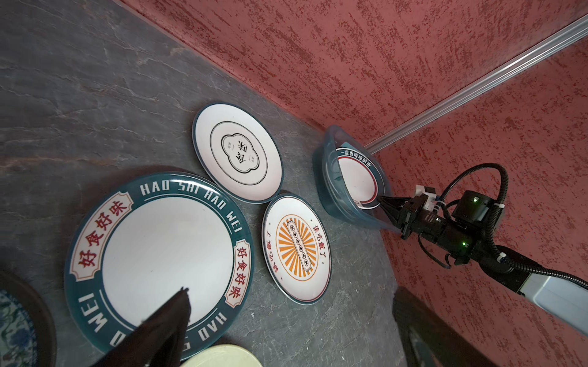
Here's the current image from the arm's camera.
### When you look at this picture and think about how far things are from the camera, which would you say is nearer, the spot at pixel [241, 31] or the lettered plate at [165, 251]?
the lettered plate at [165, 251]

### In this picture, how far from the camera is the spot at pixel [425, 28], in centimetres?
46.8 cm

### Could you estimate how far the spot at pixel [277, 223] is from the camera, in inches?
14.3 in

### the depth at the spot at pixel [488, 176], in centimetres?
62.7 cm

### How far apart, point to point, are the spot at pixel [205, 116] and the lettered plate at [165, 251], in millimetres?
198 mm

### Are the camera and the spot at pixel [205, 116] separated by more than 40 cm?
no

